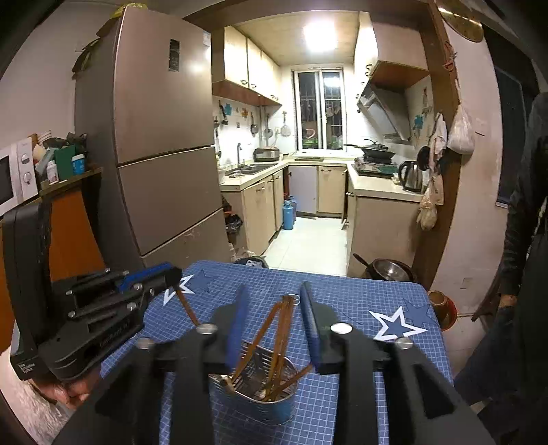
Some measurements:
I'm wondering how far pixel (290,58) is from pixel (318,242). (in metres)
approx. 2.6 m
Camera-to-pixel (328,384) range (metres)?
approx. 0.3 m
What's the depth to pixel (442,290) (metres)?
approx. 1.0 m
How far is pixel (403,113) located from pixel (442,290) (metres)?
approx. 1.5 m
